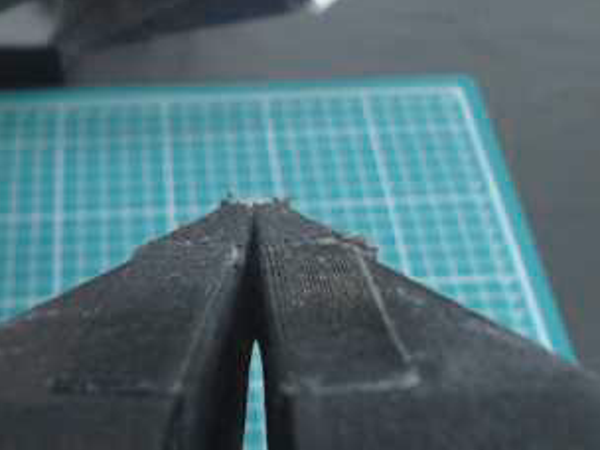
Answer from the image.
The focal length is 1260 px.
Input: Give me the depth of point 12,117.
[A] 111.1 cm
[B] 58.1 cm
[C] 212.2 cm
[D] 30.4 cm
Output: B
Input: How much farther than point 464,385 is point 113,235 from the camera?
[A] 27.6 cm
[B] 74.0 cm
[C] 45.2 cm
Output: C
Input: distance from camera to point 168,38?
[A] 63.2 cm
[B] 32.8 cm
[C] 122.0 cm
Output: A
Input: If I'm looking through this camera, how far away is point 518,291?
[A] 98.2 cm
[B] 184.2 cm
[C] 52.3 cm
[D] 345.6 cm
Output: C
